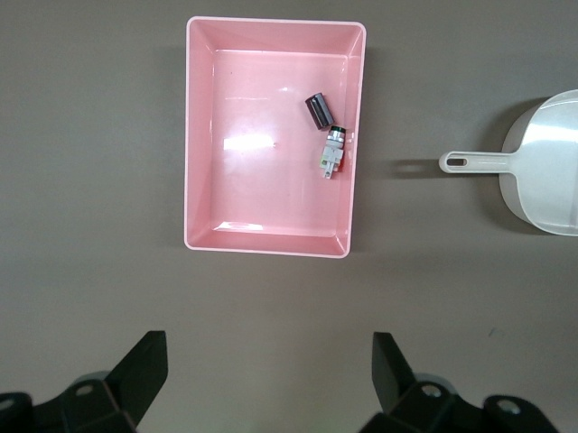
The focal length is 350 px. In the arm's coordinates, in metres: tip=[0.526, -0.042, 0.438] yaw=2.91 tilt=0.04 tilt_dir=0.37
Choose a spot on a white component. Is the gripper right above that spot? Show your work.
White component: pixel (330, 157)
Spot straight below the gripper: (294, 228)
Error right in the image: about 0.061 m
Error up in the image: about 0.117 m
Image right, in the arm's axes = (cos(yaw), sin(yaw)) = (cos(2.91), sin(2.91)) = (-0.973, 0.230)
Image up, in the arm's axes = (-sin(yaw), cos(yaw)) = (-0.230, -0.973)
Move = error right * image right + error up * image up = 0.061 * (-0.973, 0.230) + 0.117 * (-0.230, -0.973) = (-0.086, -0.100) m
New position = tip + move = (0.526, -0.042) + (-0.086, -0.100) = (0.440, -0.142) m
Distance to move = sqrt((-0.086)^2 + (-0.100)^2) = 0.132 m
Lined up (within 0.02 m)? 0.132 >= 0.02, so no
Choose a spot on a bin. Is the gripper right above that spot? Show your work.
Bin: pixel (200, 136)
Spot straight below the gripper: (294, 228)
Error right in the image: about -0.140 m
Error up in the image: about 0.153 m
Image right, in the arm's axes = (cos(yaw), sin(yaw)) = (cos(2.91), sin(2.91)) = (-0.973, 0.230)
Image up, in the arm's axes = (-sin(yaw), cos(yaw)) = (-0.230, -0.973)
Move = error right * image right + error up * image up = -0.140 * (-0.973, 0.230) + 0.153 * (-0.230, -0.973) = (0.101, -0.181) m
New position = tip + move = (0.526, -0.042) + (0.101, -0.181) = (0.627, -0.223) m
Distance to move = sqrt(0.101^2 + (-0.181)^2) = 0.207 m
Lined up (within 0.02 m)? 0.207 >= 0.02, so no
